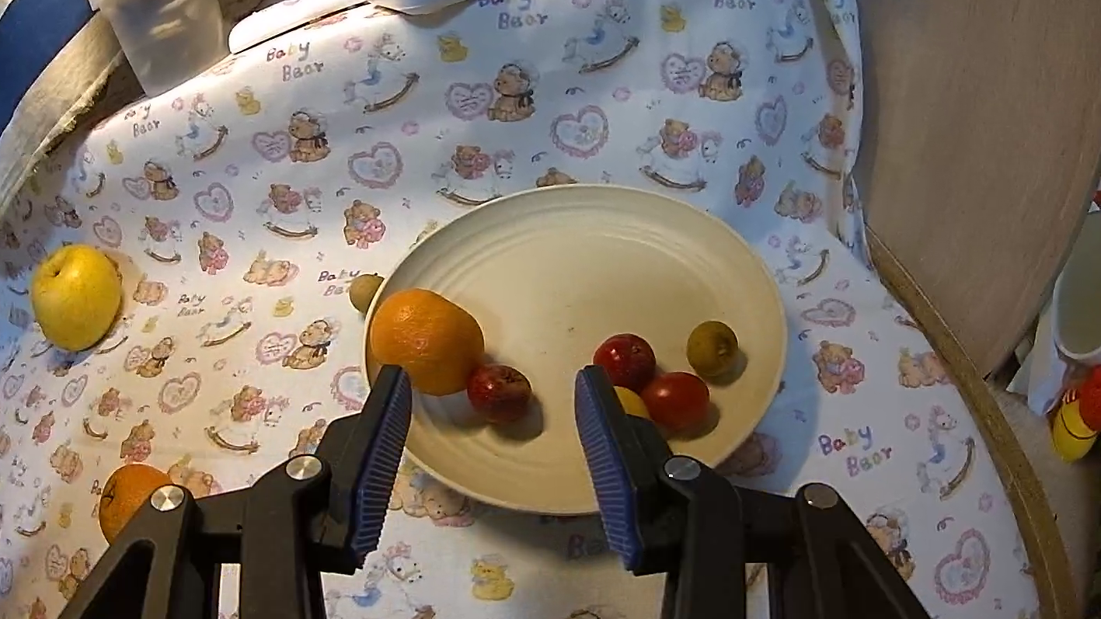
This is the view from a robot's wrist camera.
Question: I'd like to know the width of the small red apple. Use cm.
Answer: 2.6cm

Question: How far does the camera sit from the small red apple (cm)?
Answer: 18.4cm

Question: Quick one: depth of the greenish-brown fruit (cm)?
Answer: 18.4cm

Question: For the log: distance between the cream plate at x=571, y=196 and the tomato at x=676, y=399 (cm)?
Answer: 14.8cm

